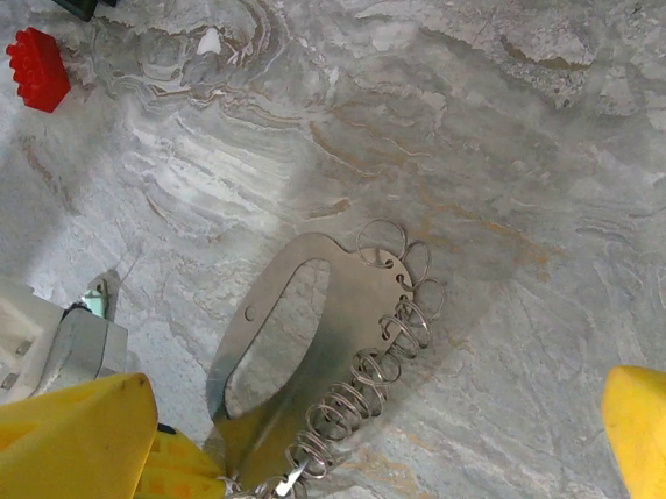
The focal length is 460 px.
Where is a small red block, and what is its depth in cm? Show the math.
Pixel: (40, 75)
Edge pixels: (24, 30), (51, 111)
Size in pixels = sqrt((51 - 24)**2 + (111 - 30)**2) = 85 px
Actual size ~ 6.7 cm
Distance from the camera = focal length * actual size / size in pixels = 460 * 6.7 / 85 = 36.3 cm
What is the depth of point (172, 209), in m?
0.286
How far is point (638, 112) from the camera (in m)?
0.170
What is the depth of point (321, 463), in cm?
21.5
